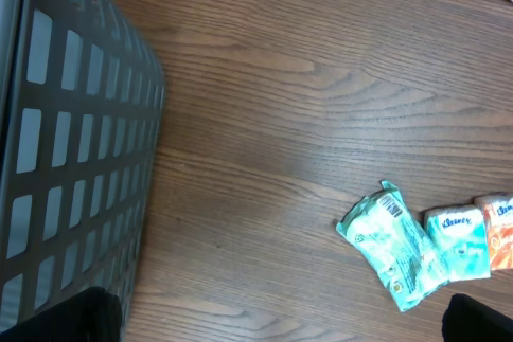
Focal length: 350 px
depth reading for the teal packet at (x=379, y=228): 14.1 inches
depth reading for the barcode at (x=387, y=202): 14.0 inches
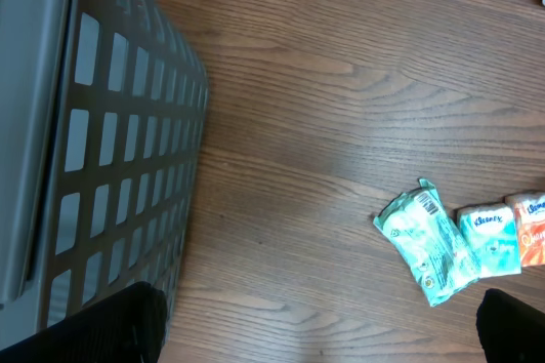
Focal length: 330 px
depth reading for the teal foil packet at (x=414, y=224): 14.1 inches
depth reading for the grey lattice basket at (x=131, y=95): 6.8 inches
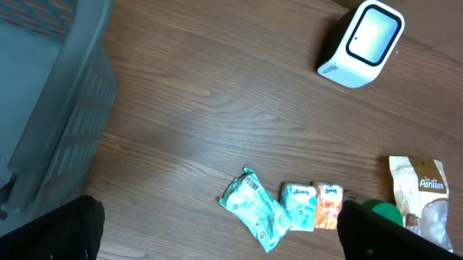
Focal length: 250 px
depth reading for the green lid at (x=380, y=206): 15.2 inches
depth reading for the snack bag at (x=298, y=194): 16.5 inches
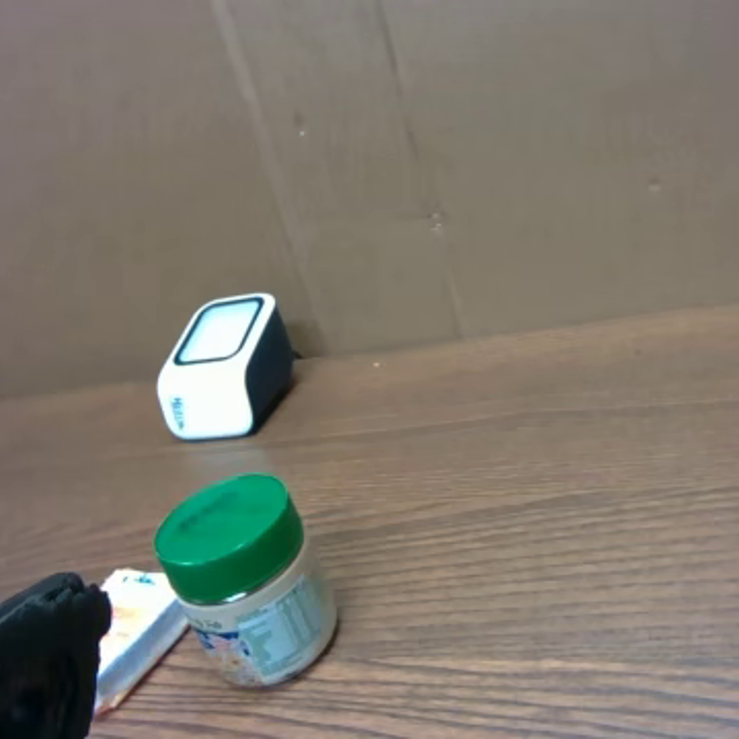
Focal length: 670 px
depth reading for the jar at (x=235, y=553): 11.4 inches
